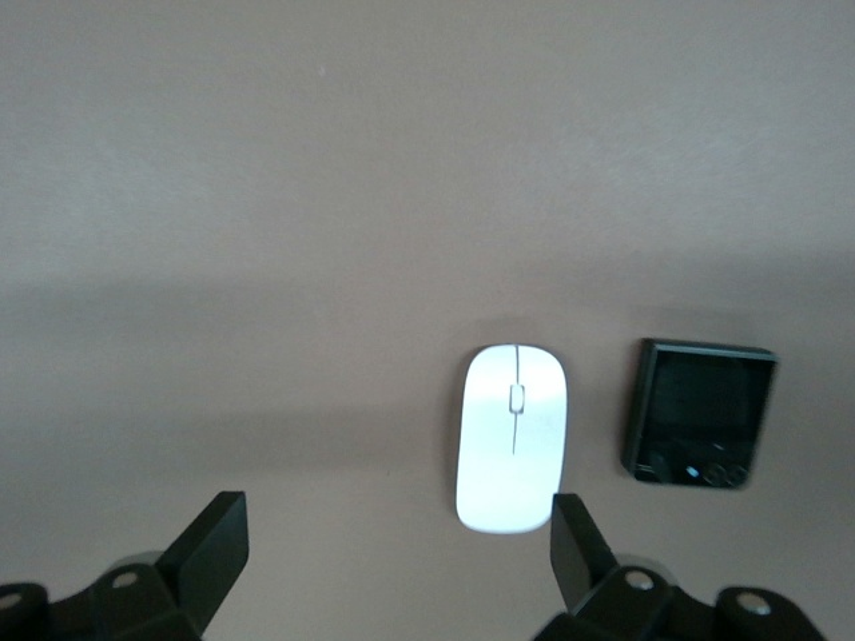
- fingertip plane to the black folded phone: 5.0 inches
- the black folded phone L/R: right
